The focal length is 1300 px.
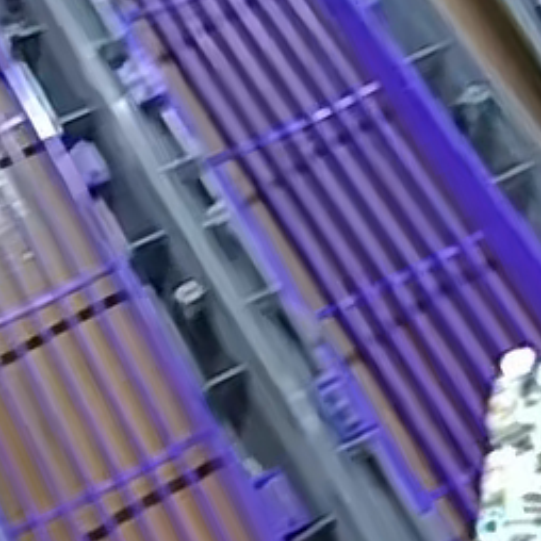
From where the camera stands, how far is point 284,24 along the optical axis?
343mm

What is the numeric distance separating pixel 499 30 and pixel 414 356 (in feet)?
0.283

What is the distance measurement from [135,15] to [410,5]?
0.071 metres

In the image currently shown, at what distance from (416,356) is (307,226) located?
42mm

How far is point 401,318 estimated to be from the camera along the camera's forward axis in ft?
0.989

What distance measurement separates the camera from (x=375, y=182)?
0.321m

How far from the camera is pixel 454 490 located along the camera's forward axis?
28.0 centimetres

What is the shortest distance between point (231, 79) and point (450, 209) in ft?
0.216

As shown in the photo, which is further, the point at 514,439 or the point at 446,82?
the point at 446,82

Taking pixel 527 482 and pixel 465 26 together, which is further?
pixel 465 26

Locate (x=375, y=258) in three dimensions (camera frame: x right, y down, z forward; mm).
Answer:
(25, -3, 309)

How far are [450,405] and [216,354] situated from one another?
55mm

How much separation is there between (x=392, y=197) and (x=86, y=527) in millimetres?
107

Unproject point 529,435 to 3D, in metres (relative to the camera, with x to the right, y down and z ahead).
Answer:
(0.056, 0.036, 0.281)

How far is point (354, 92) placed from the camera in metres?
0.332

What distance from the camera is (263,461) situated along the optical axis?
295mm

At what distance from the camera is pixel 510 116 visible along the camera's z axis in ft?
1.014

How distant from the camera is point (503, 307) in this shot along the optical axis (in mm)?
304

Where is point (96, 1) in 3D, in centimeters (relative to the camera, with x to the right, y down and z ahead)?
(-4.5, -7.0, 34.1)

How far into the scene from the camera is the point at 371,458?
281 millimetres

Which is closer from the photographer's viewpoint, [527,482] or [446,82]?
[527,482]
